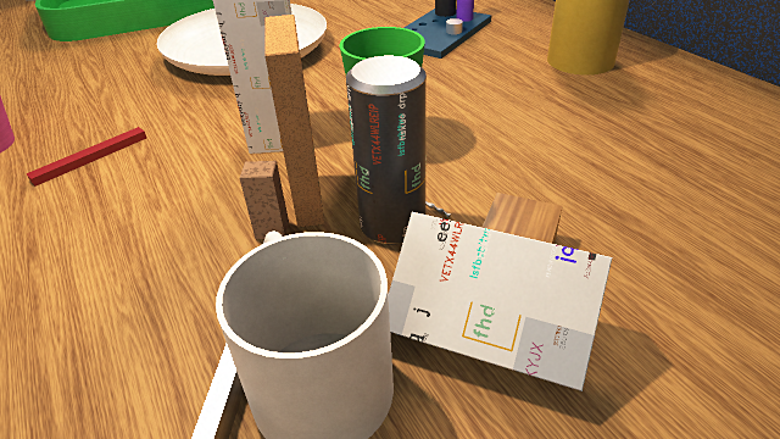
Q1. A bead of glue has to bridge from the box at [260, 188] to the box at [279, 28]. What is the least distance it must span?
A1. 0.7 cm

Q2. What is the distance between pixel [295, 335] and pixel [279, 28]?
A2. 21.3 cm

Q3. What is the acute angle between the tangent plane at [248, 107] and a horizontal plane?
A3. 90 degrees

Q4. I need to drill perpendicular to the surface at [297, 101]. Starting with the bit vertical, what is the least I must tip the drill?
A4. 90 degrees

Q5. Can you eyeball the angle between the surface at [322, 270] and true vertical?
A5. 0 degrees

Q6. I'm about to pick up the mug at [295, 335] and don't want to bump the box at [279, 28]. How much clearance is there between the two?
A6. 7.9 cm

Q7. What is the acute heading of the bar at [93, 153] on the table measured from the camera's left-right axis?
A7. 46 degrees

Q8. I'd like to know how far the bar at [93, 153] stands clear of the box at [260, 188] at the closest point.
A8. 20.1 cm

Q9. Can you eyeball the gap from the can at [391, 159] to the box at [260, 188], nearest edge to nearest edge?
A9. 5.9 cm

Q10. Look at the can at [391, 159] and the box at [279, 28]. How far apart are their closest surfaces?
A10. 2.9 cm

